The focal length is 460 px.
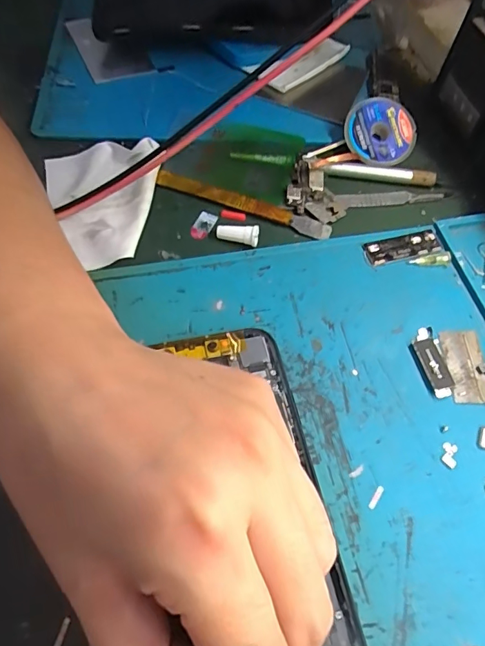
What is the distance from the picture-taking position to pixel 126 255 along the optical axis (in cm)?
24.5

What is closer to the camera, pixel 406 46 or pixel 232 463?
pixel 232 463

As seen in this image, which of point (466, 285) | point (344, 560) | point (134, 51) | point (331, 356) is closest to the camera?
point (344, 560)

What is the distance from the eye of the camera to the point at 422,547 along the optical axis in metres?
0.185

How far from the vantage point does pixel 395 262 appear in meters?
0.255

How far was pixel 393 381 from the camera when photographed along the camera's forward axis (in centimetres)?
22.0

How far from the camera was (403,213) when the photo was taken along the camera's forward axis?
277 millimetres

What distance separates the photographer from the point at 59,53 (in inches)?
12.26

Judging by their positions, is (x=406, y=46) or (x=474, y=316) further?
(x=406, y=46)

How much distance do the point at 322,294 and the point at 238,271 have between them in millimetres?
46

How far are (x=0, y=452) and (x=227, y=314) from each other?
0.122 m

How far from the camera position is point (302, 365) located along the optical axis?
22.1 centimetres

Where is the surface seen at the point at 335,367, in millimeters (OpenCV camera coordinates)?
(44, 22, 222)

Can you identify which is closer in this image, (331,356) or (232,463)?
(232,463)

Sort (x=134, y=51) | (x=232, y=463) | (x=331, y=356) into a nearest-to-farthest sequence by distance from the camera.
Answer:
(x=232, y=463) < (x=331, y=356) < (x=134, y=51)

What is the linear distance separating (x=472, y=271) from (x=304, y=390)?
0.397 ft

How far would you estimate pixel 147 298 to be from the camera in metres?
0.235

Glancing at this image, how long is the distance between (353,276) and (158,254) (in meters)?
0.106

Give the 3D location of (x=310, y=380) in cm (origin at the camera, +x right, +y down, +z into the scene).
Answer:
(3.2, 2.7, 21.8)

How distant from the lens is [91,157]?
27.8 cm

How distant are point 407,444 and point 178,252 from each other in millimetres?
151

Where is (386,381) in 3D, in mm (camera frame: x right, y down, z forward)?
(69, 28, 219)

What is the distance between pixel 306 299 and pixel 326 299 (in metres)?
0.010
